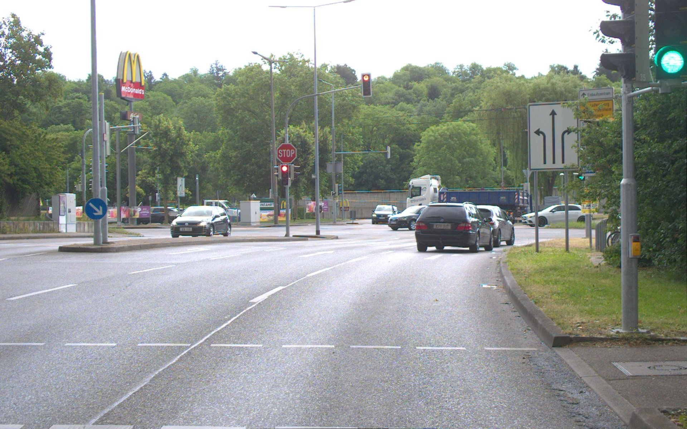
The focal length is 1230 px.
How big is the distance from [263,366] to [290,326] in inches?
121

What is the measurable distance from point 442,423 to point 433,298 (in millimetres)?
9829

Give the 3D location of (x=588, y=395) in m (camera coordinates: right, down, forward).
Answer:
(1.84, 1.37, 9.13)

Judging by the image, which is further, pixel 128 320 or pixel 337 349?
pixel 128 320

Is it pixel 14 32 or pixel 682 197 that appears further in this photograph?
pixel 14 32

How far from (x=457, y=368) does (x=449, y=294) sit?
7.94 m

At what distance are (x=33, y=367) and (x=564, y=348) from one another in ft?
16.2

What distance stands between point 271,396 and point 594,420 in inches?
94.8

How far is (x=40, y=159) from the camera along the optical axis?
5385 cm

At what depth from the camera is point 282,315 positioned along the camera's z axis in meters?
15.0

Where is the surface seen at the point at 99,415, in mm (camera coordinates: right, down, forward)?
(-1624, 1371, 8240)

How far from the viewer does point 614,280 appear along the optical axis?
20.0 meters

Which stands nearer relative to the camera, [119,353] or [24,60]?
[119,353]

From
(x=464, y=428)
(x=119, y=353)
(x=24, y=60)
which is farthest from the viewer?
(x=24, y=60)

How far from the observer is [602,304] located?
15218 millimetres

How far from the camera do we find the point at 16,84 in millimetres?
57325

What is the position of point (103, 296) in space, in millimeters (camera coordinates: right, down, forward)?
(-3375, 1216, 17423)

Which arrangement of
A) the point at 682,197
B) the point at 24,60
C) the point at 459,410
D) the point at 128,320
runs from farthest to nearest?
the point at 24,60, the point at 682,197, the point at 128,320, the point at 459,410

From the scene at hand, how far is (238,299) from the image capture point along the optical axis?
1711 centimetres

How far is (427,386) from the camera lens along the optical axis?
9645 millimetres

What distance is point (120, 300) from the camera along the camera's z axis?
1679cm

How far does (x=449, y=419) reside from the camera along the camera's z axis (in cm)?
826

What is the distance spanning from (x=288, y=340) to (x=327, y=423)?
4435mm
